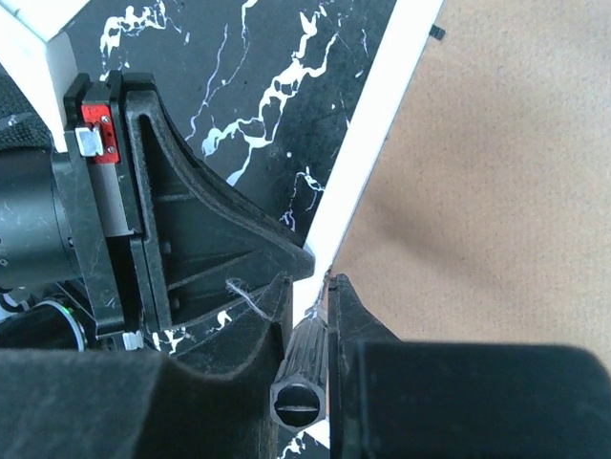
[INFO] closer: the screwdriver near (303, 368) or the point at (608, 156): The screwdriver near (303, 368)
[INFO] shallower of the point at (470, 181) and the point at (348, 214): The point at (470, 181)
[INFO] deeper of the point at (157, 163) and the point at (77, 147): The point at (157, 163)
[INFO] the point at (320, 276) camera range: 0.227 m
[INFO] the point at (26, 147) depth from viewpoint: 0.162 m
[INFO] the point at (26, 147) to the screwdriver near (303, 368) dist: 0.141 m
